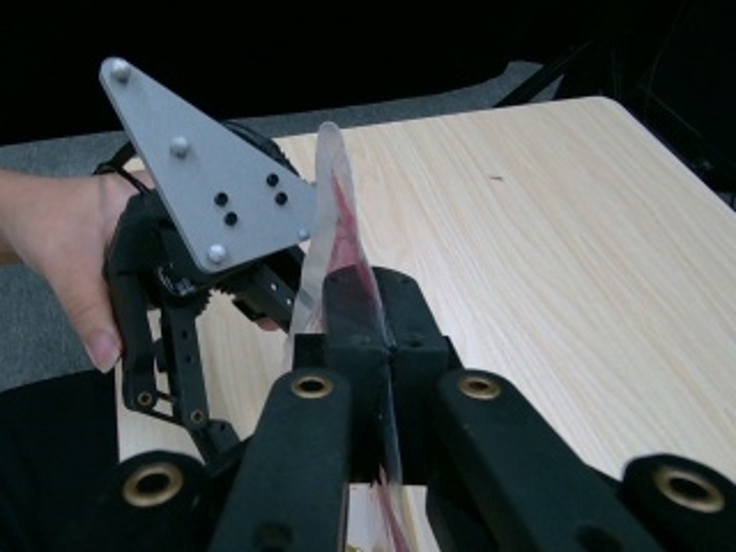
In this picture, how far from the camera is the point at (x=573, y=316)?
43.0 centimeters, roughly.
In this picture, how far from the camera is the point at (x=583, y=201)?
51.8 centimeters, roughly.
In this picture, how far from the camera is the point at (x=366, y=465)?
8.2 centimeters, roughly.
In this picture, how far from the camera is the point at (x=228, y=376)?
35.9 centimeters, roughly.
